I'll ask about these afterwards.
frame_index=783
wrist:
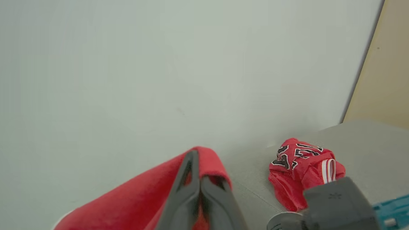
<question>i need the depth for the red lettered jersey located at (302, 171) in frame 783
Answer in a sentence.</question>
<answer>The distance from the camera to the red lettered jersey located at (302, 171) in frame 783 is 492mm.</answer>
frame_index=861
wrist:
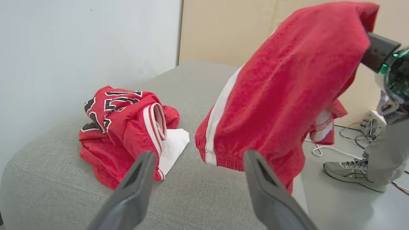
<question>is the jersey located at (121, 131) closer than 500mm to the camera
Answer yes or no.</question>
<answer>Yes</answer>
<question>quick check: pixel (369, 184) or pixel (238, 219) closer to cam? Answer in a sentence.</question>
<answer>Checking pixel (369, 184) against pixel (238, 219), the one with less depth is pixel (238, 219).</answer>
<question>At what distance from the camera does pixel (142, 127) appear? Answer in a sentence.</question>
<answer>Pixel (142, 127) has a depth from the camera of 328mm.</answer>
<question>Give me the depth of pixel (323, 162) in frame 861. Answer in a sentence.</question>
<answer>Relative to the camera, pixel (323, 162) in frame 861 sits at a depth of 1246mm.</answer>
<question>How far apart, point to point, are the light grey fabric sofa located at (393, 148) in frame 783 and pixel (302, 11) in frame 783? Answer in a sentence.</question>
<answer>Going straight from the light grey fabric sofa located at (393, 148) in frame 783 to pixel (302, 11) in frame 783 covers 647mm.</answer>
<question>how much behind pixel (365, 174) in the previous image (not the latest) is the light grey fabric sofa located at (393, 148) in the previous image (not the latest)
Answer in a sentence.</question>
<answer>Measured from the camera, the light grey fabric sofa located at (393, 148) in the previous image (not the latest) sits behind pixel (365, 174) in the previous image (not the latest) by 133mm.</answer>
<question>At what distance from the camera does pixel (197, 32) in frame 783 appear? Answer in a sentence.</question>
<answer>The z-distance from the camera to pixel (197, 32) in frame 783 is 708mm.</answer>
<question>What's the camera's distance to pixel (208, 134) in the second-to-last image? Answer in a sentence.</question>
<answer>Pixel (208, 134) in the second-to-last image lies at roughly 865mm from the camera.</answer>
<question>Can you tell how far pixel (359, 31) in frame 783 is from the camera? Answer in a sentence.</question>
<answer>Pixel (359, 31) in frame 783 has a depth from the camera of 1377mm.</answer>
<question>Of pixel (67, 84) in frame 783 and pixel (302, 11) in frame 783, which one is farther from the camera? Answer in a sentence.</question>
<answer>Out of pixel (302, 11) in frame 783 and pixel (67, 84) in frame 783, the one further from the camera is pixel (302, 11) in frame 783.</answer>
